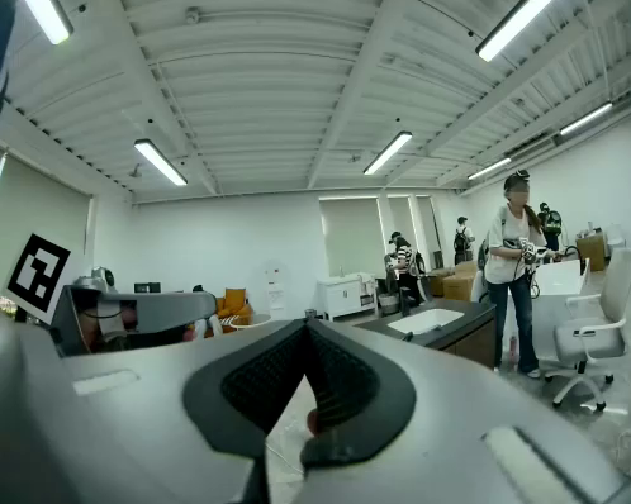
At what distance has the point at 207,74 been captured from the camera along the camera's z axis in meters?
1.058

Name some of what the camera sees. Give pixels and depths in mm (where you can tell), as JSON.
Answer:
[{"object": "desk", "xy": [456, 331], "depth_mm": 794}, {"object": "person", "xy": [516, 274]}]

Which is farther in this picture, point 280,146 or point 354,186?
point 354,186

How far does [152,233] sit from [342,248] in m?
3.924

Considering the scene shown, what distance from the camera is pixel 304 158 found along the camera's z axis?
2.857 meters

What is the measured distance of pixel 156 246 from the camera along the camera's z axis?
309.5cm

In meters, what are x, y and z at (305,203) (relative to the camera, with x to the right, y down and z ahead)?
(-0.192, -1.000, 3.830)

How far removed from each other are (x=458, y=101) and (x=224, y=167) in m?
3.515

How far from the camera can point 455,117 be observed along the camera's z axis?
1.964 m

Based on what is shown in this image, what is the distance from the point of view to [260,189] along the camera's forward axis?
11.339 ft

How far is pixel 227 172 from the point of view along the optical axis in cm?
289.1

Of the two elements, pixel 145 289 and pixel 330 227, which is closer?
pixel 145 289

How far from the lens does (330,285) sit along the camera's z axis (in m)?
3.307

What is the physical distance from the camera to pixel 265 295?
350.2 cm

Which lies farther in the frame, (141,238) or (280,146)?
(141,238)

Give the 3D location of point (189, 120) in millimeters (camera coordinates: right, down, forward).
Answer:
(-1385, -1400, 1548)

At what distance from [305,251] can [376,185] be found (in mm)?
2146

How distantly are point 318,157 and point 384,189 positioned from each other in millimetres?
2277
